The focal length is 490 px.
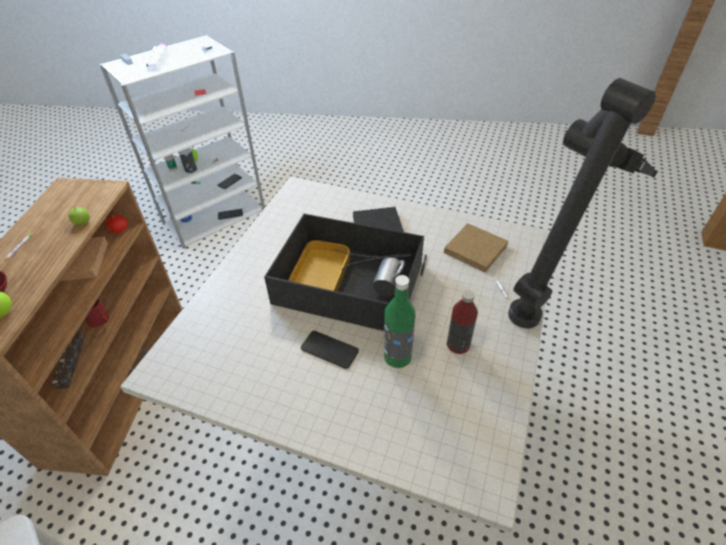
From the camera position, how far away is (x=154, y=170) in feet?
7.792

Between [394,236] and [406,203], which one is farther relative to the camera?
[406,203]

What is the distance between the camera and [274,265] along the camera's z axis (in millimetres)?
1442

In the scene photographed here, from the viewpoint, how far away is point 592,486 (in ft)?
5.910

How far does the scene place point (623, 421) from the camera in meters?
1.976

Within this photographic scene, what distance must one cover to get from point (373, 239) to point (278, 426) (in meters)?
0.655

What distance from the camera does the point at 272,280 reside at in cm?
139.8

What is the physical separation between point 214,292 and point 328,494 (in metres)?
0.862

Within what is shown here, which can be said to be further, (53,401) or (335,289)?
(53,401)

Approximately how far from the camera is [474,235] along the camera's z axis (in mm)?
1647

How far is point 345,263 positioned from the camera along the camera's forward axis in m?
1.556

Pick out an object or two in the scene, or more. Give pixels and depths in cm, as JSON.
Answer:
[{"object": "bottle", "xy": [399, 326], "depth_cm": 119.2}, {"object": "tray", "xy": [321, 265], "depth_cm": 158.9}, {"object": "phone", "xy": [329, 349], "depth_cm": 135.6}]

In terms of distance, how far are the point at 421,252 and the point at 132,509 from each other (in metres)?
1.385

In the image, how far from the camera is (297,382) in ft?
4.240

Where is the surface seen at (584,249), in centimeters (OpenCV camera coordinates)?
(121.0, -12.6, 268.6)

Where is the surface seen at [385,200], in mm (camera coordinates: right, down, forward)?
(83, -269, 1836)

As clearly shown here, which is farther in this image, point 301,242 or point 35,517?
point 35,517

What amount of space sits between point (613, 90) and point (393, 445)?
0.917 metres
